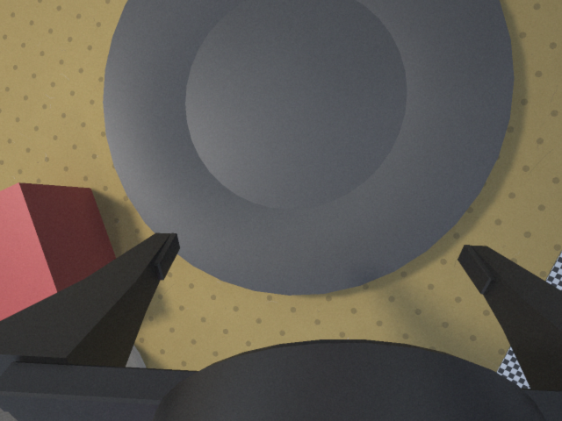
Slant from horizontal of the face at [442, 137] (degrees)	9
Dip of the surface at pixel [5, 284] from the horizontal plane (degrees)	0
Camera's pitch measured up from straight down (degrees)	8
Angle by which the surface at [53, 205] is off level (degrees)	90
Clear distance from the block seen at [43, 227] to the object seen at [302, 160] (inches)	1.3
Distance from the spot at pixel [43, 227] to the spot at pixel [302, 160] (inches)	6.2
